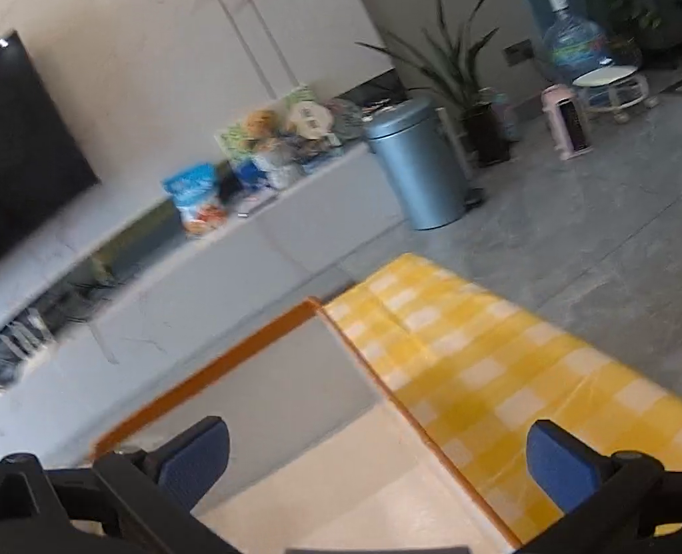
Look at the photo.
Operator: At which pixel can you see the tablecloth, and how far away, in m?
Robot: <521, 381>, 0.3 meters
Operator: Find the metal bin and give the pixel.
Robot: <421, 163>
